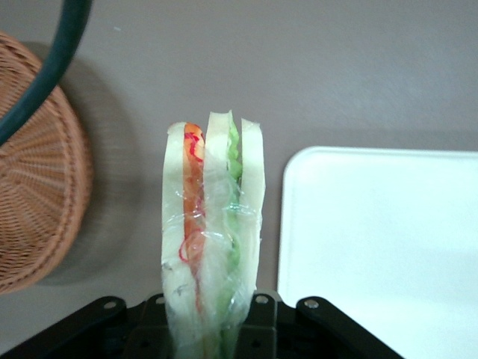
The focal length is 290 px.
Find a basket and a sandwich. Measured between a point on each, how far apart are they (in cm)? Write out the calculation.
Basket: pixel (38, 194), depth ~ 33.7 cm
Sandwich: pixel (213, 239), depth ~ 12.7 cm
Gap in the image plane ~ 22.6 cm
Depth gap = 33.7 - 12.7 = 21.0 cm
Total distance = sqrt(gap in the image plane**2 + depth gap**2) = sqrt(22.6**2 + 21.0**2) = 30.9 cm
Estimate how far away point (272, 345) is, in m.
0.085
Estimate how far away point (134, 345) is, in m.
0.085
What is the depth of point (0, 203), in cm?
34.7
